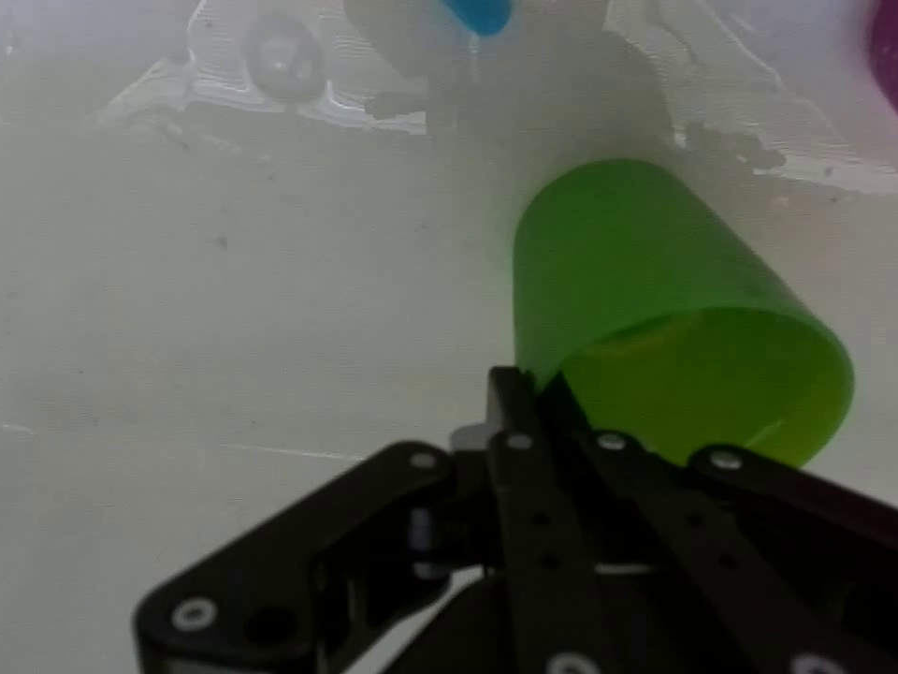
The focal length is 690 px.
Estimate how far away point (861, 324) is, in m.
0.246
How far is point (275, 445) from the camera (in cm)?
29.0
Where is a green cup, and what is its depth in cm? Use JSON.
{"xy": [625, 253], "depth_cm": 16.3}
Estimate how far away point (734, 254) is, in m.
0.160
